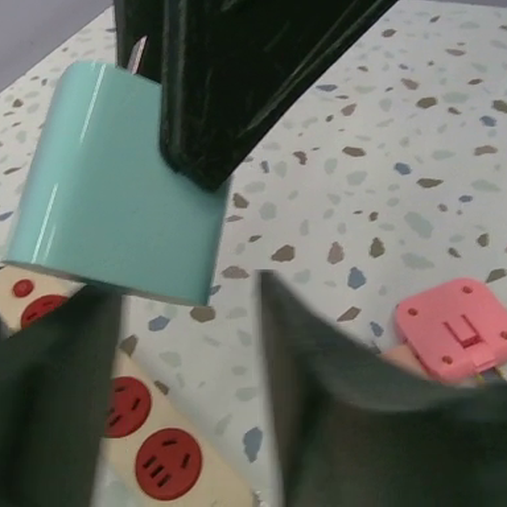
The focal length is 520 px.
The power strip at 151,435: still ahead of the fingertips after they advance 0.9 inches in the direction they face? (yes/no)
Answer:
No.
If the gripper were to line up with the power strip at 151,435, would it shift left or right?
Answer:
Left.
